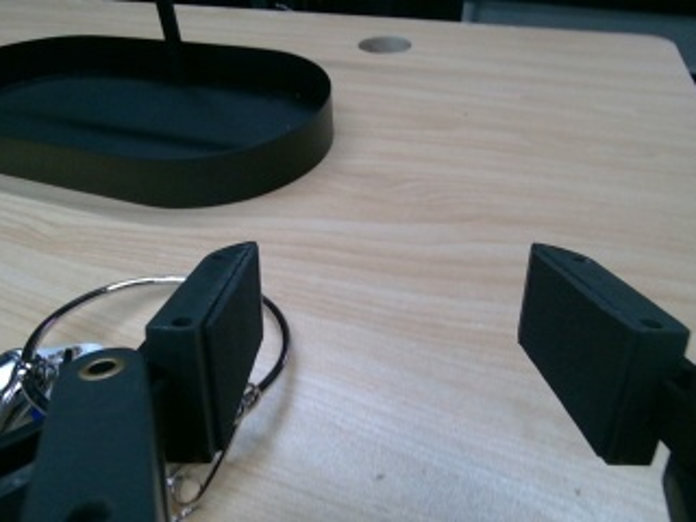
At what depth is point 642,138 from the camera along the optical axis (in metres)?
0.298

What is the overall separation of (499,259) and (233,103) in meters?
0.231

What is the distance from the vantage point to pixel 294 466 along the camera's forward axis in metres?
0.148

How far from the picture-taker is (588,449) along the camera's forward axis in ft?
0.489

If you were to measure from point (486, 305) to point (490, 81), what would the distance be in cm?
24.1

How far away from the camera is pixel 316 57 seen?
0.421 m

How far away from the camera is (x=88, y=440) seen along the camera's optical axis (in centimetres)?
5.5

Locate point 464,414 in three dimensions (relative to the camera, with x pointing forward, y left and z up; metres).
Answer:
(0.159, -0.039, -0.052)

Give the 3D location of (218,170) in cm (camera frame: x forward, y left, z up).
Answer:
(23.9, 6.5, 4.6)

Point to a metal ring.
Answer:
(92, 296)

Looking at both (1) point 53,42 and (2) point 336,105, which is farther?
(1) point 53,42

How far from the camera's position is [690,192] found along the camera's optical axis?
0.830 feet

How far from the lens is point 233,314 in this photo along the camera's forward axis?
84 millimetres

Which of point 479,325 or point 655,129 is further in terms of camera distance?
point 655,129

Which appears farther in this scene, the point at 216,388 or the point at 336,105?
the point at 336,105

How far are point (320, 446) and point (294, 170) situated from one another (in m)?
0.160

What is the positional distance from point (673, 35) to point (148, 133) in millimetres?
1550

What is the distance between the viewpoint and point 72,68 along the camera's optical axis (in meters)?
0.398
